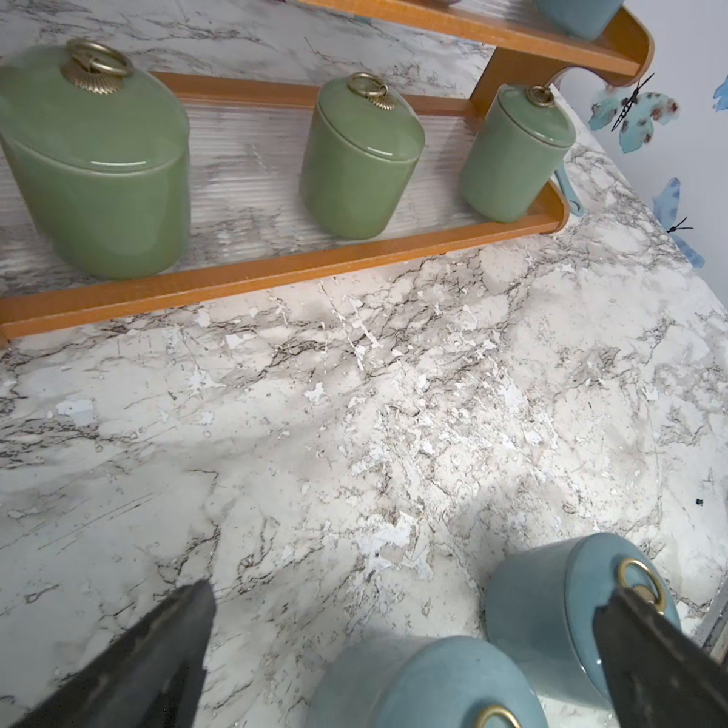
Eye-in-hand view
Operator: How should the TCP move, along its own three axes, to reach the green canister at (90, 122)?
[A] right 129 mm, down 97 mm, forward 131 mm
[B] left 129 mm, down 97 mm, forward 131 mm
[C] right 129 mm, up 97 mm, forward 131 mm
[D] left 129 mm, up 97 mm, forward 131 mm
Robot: [D]
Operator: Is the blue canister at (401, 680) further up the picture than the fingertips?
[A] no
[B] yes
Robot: [A]
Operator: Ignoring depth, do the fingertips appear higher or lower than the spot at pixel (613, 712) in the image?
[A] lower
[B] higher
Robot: [B]
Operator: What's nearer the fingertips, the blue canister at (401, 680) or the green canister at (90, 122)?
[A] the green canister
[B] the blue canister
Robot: [B]
